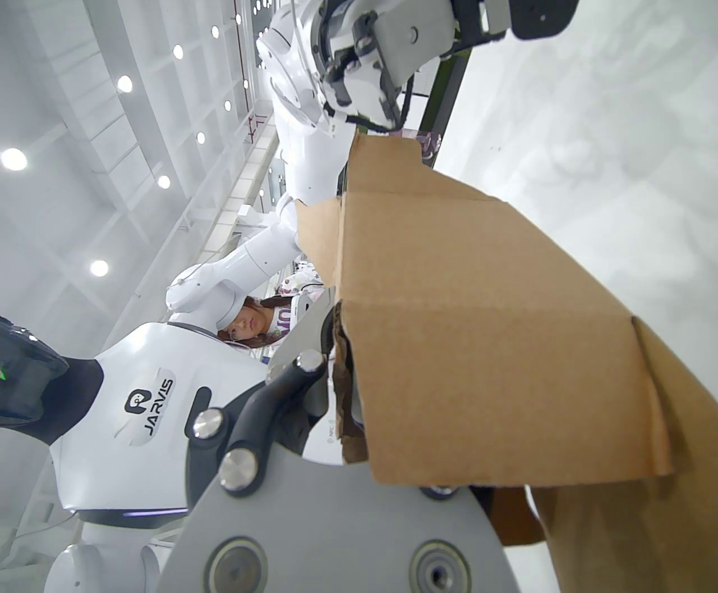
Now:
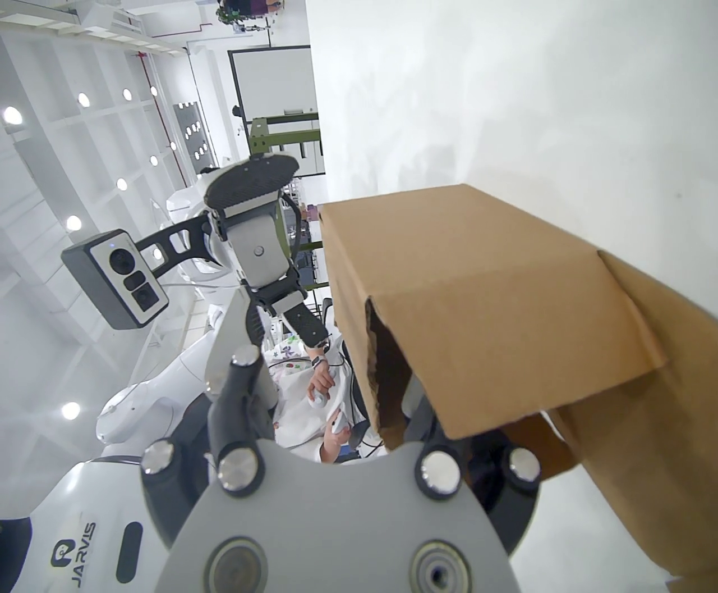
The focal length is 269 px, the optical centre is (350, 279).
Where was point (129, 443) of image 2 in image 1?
[195, 315]
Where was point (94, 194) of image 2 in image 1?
[149, 57]
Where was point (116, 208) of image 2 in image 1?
[168, 78]
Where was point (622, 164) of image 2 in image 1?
out of view
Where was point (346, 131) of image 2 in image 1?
[531, 56]
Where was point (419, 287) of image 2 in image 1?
moved
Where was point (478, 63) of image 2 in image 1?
out of view
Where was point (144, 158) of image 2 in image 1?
[206, 26]
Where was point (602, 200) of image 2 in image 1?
out of view
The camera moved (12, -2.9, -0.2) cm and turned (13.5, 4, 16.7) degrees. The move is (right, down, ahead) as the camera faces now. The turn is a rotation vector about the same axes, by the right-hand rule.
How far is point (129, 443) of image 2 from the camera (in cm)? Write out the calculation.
Match in image 1: (195, 315)
Lens distortion: too large to triangulate
Estimated depth ≈ 45.7 cm
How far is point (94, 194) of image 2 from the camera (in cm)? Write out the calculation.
Match in image 1: (149, 57)
Lens distortion: too large to triangulate
Estimated depth ≈ 428.3 cm
